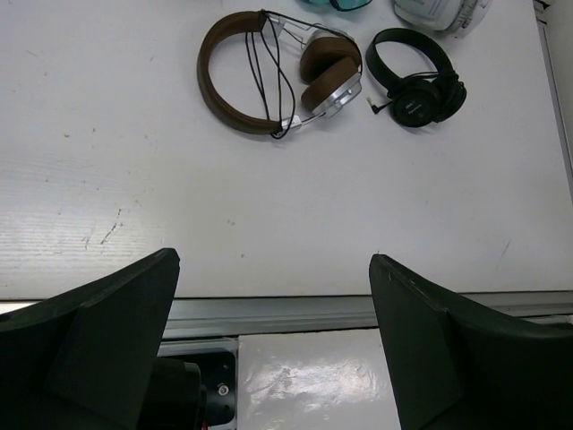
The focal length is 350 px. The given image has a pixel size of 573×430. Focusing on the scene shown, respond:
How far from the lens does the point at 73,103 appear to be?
36.1 cm

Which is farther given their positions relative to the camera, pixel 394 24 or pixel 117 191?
pixel 394 24

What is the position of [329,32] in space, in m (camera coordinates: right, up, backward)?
(0.054, 0.233, -0.439)

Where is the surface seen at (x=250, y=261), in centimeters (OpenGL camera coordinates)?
(-4.2, -4.9, -40.7)

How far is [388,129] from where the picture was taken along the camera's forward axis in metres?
0.536

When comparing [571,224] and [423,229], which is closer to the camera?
[423,229]

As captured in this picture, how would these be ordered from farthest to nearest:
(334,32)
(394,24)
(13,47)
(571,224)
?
1. (571,224)
2. (394,24)
3. (334,32)
4. (13,47)

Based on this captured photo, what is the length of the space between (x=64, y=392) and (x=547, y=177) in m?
0.841

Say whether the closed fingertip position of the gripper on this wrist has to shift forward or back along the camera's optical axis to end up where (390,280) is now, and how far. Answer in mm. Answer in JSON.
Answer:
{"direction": "back", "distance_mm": 31}

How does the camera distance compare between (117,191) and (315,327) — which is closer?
(117,191)

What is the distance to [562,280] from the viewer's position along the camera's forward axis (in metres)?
0.642

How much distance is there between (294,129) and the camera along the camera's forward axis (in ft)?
1.523

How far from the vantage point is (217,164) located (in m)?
0.412

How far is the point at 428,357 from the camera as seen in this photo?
0.087m

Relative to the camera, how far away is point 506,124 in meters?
0.666

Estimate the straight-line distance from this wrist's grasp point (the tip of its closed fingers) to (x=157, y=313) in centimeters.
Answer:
5.0

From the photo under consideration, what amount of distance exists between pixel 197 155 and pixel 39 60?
181mm

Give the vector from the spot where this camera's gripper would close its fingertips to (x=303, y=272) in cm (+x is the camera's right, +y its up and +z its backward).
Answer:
(2.6, -5.0, -28.2)

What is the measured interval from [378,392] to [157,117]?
16.60 inches

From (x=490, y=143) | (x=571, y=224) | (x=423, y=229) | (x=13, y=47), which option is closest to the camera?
(x=13, y=47)

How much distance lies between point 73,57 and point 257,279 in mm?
311

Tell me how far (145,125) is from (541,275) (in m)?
0.684

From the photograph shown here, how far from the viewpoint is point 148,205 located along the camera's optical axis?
1.221 feet

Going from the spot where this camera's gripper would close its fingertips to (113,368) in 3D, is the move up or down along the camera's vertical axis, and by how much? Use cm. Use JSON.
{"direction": "down", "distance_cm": 2.5}

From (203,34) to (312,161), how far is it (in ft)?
0.693

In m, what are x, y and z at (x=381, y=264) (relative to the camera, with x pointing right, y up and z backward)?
(0.035, -0.017, -0.129)

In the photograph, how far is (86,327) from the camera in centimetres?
8.3
